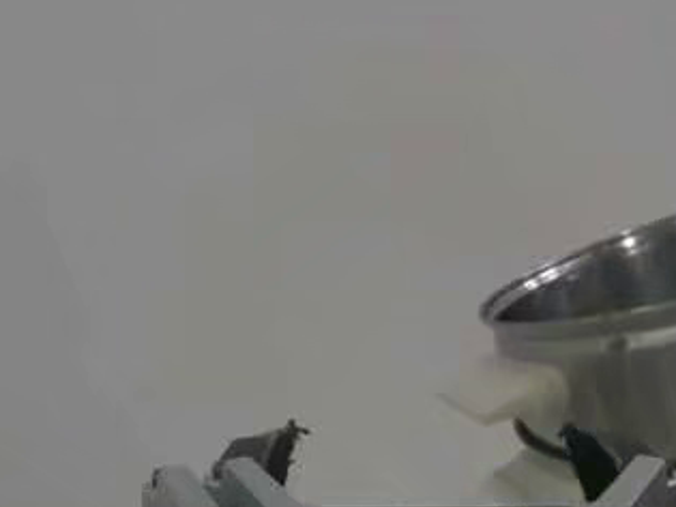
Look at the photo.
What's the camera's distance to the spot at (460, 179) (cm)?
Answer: 67.1 centimeters.
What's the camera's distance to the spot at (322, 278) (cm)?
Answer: 66.5 centimeters.
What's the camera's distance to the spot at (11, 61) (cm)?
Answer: 61.3 centimeters.
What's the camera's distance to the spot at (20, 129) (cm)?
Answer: 62.0 centimeters.
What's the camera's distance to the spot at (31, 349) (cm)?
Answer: 64.3 centimeters.
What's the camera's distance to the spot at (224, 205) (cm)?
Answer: 64.8 centimeters.
